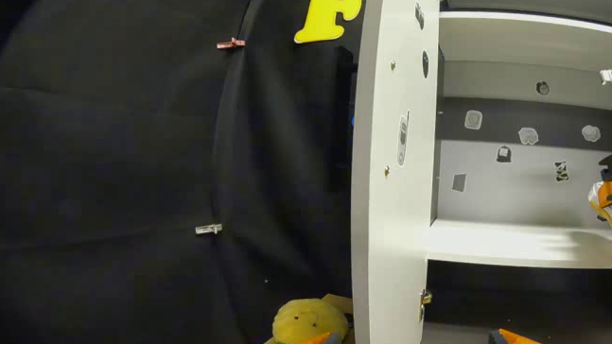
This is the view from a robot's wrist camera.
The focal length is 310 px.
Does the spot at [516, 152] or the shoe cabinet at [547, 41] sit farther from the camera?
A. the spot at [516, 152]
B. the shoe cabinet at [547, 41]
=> A.
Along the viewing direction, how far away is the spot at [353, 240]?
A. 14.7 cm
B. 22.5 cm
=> B.
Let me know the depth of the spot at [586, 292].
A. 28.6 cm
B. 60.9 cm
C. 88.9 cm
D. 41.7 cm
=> D.
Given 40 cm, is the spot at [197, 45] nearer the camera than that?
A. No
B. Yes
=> A.
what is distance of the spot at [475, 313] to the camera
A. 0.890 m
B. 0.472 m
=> B.
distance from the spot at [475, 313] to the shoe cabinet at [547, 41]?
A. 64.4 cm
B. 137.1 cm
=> A.
